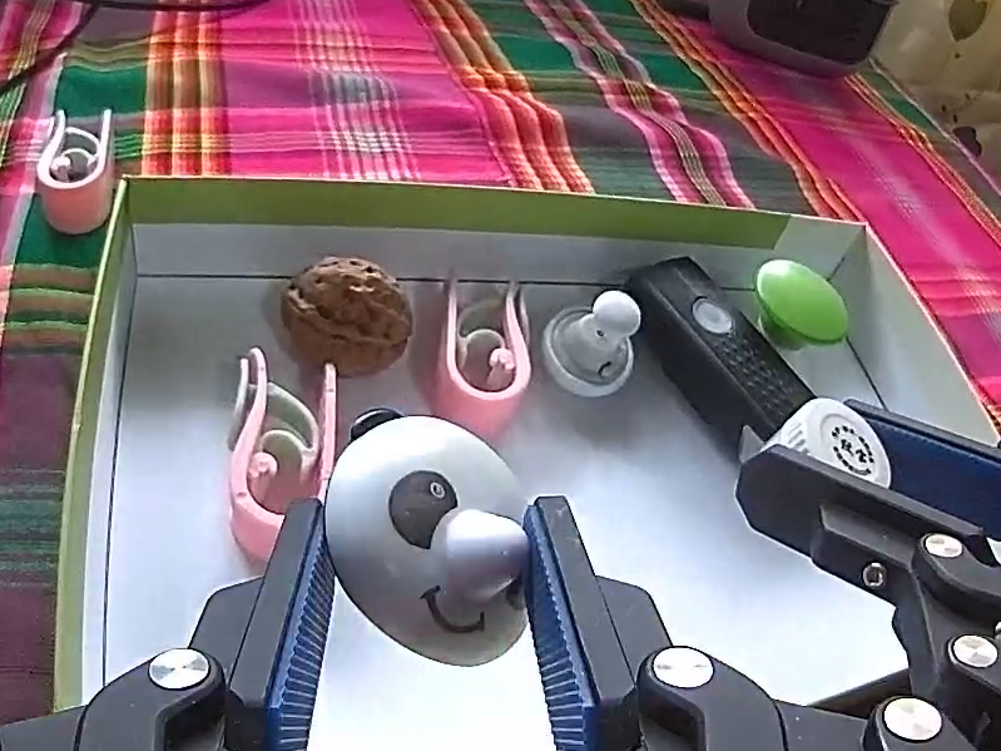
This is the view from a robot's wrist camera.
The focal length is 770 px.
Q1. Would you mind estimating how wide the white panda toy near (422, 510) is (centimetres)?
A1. 3

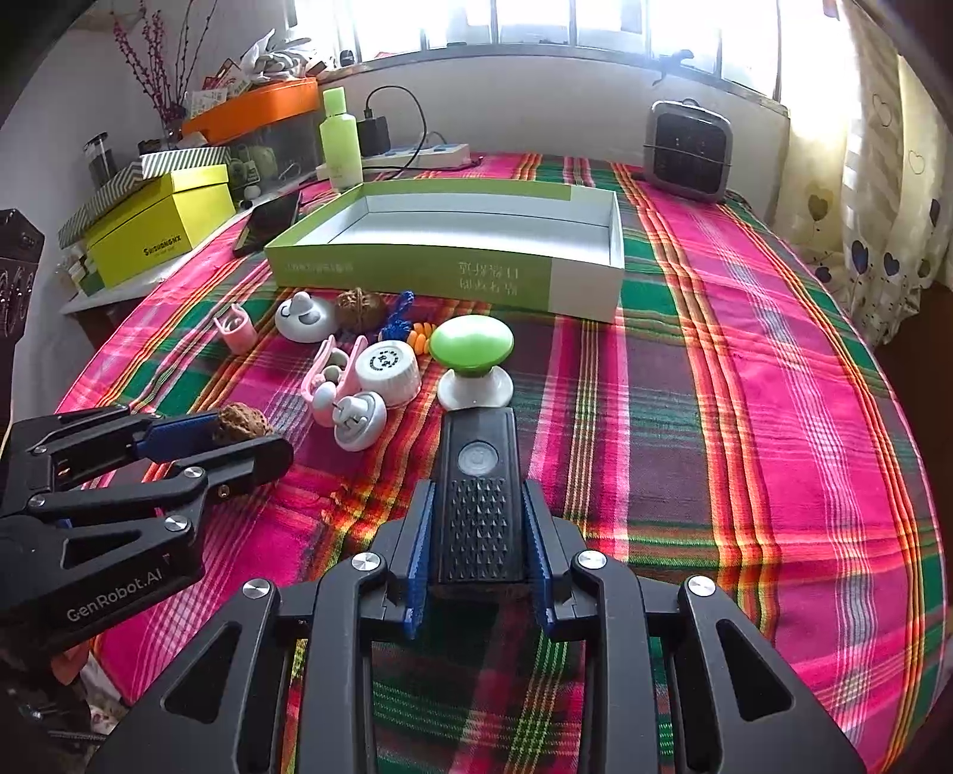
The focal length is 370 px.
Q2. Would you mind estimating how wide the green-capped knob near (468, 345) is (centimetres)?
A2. 3

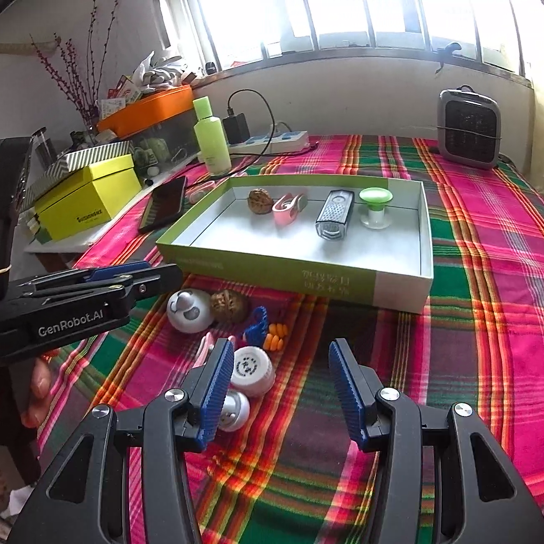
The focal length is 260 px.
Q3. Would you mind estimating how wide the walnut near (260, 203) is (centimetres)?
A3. 3

